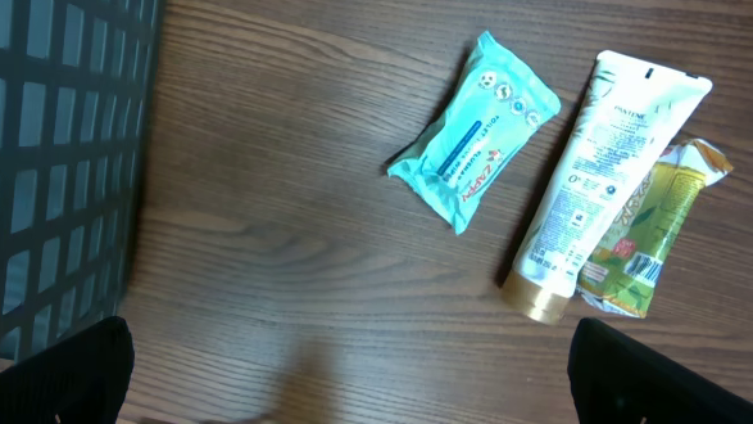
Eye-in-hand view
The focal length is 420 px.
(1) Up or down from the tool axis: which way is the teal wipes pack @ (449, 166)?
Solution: Go down.
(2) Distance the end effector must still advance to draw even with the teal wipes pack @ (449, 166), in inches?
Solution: About 8.5 inches.
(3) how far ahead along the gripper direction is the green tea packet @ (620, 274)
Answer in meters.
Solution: 0.176 meters forward.
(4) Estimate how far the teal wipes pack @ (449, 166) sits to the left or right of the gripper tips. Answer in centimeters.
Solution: It comes to 7.8 centimeters right.
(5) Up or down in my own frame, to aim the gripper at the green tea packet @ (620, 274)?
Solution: You'd move down.
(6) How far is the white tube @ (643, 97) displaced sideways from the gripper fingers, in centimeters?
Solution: That's 22.3 centimeters right.
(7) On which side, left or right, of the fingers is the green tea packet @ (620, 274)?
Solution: I'm going with right.
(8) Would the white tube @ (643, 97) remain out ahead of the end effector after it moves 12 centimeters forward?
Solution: Yes.
